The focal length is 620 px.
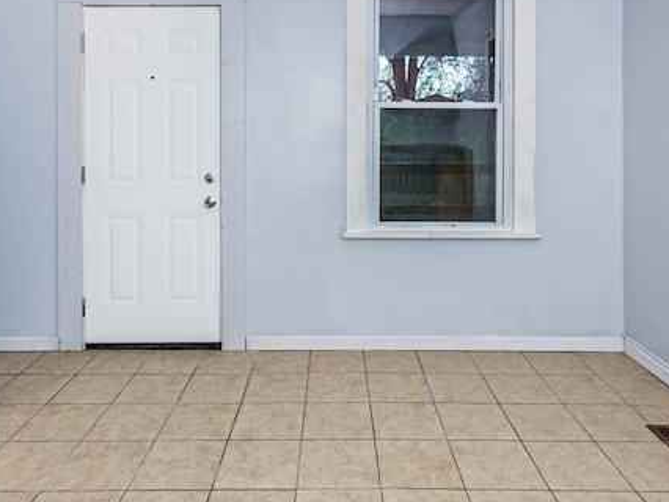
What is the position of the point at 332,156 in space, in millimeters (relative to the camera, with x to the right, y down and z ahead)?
(-16, -577, 3697)

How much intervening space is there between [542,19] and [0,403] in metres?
3.61

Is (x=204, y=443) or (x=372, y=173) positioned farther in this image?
(x=372, y=173)

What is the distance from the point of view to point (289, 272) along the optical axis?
377cm

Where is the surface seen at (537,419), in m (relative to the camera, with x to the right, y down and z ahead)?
(0.92, 0.76, 2.90)

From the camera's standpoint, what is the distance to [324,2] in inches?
141

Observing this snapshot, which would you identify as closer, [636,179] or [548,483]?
[548,483]

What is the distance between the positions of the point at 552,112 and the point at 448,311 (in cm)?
135

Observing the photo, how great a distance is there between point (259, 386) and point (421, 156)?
65.2 inches

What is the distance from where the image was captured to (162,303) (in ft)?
12.3

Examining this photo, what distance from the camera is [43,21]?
3529 millimetres

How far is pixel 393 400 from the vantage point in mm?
3081

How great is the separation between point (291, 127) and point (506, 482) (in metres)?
2.25

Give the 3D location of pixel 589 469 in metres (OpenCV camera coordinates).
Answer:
(0.96, 0.82, 2.45)

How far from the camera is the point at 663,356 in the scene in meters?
3.40

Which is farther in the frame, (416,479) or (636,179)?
(636,179)

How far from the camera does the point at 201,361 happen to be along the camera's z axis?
11.8ft

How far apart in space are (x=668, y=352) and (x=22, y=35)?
13.2 feet

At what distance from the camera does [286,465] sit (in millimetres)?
2442

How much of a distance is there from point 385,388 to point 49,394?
1697 mm

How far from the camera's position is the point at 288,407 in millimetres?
2993
